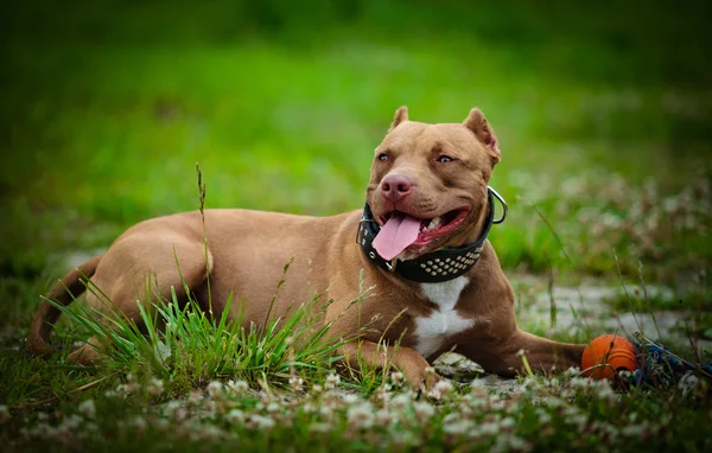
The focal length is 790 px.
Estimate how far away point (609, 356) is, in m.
3.852
